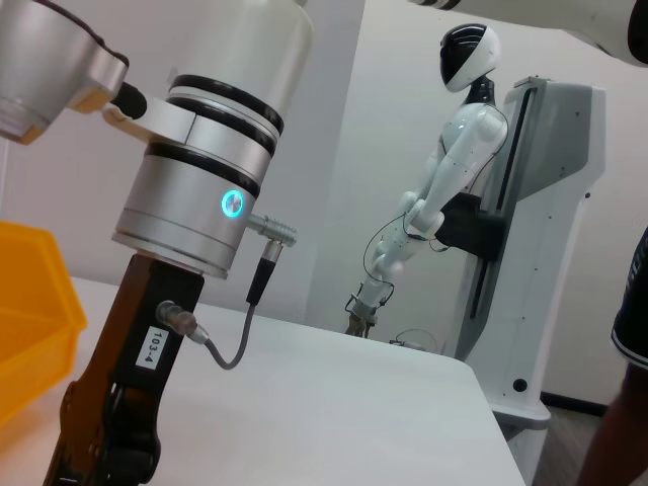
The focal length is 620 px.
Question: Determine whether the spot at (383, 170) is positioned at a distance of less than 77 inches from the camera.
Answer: No.

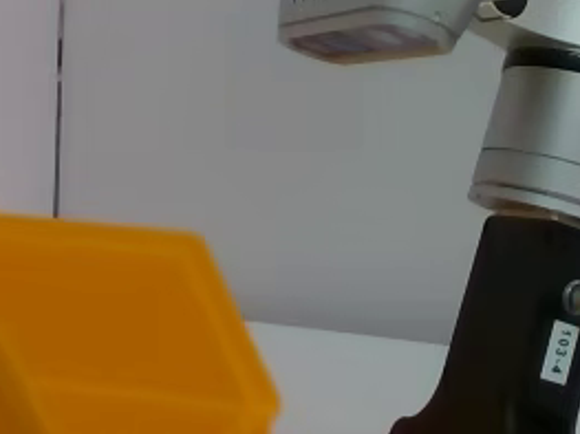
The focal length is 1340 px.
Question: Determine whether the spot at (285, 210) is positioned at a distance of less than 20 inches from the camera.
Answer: No.

